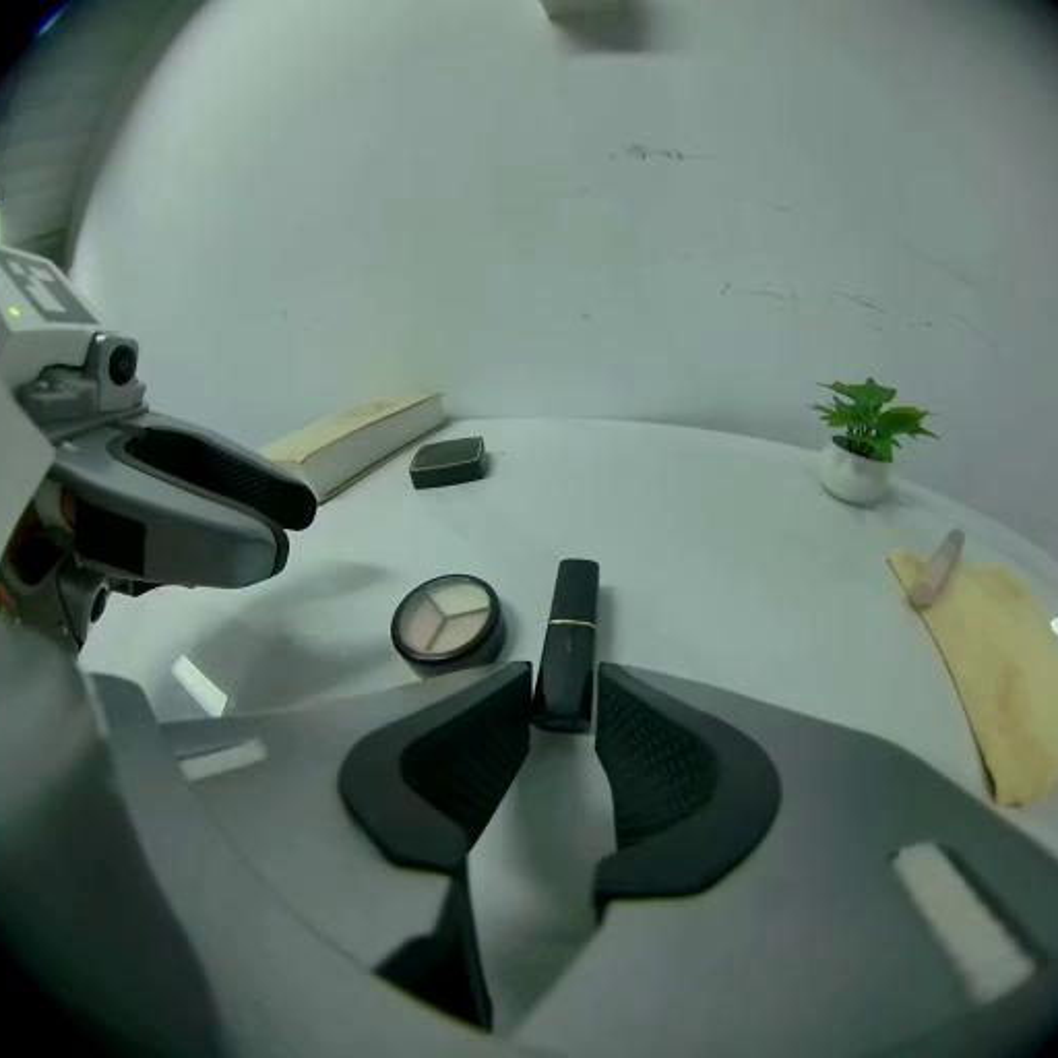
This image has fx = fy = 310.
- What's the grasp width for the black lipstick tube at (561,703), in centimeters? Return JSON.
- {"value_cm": 1.9}
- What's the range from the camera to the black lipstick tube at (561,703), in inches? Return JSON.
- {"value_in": 3.6}
